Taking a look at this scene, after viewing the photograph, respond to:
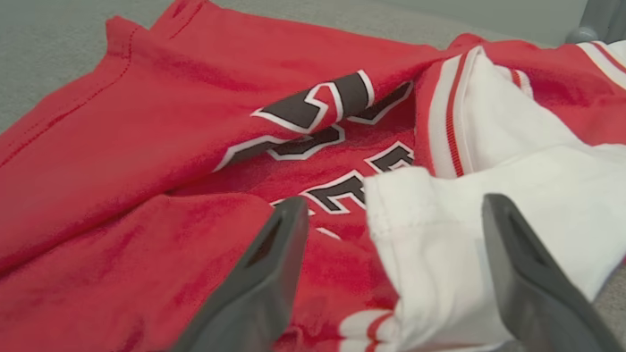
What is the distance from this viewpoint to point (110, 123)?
0.782ft

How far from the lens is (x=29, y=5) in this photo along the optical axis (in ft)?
1.197

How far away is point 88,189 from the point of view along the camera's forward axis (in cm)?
18.1

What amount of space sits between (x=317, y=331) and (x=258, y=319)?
42mm

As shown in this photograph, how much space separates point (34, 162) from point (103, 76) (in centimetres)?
6.6

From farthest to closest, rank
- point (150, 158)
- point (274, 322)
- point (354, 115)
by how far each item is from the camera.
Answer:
point (354, 115) → point (150, 158) → point (274, 322)

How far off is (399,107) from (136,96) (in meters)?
0.143

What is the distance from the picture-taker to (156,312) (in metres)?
0.150

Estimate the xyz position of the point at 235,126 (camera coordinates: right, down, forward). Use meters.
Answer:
(-0.031, -0.020, 0.183)

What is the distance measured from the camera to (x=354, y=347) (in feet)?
0.348

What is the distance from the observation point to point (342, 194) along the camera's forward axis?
0.619ft

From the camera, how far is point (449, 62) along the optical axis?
18.2 cm

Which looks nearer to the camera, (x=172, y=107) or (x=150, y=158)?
(x=150, y=158)

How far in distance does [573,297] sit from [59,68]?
1.010 feet

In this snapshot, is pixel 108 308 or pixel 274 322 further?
pixel 108 308

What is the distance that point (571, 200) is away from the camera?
126mm

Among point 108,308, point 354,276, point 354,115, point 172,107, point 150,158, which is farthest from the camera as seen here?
point 172,107

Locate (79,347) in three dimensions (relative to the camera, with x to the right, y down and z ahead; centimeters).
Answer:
(-7.7, 5.7, 15.7)

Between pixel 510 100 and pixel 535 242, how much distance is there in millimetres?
96

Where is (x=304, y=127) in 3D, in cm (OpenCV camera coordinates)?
(-0.3, -2.0, 18.6)

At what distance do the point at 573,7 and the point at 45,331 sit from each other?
23.32 inches

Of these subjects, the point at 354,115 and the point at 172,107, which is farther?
the point at 172,107

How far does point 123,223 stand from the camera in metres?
0.174
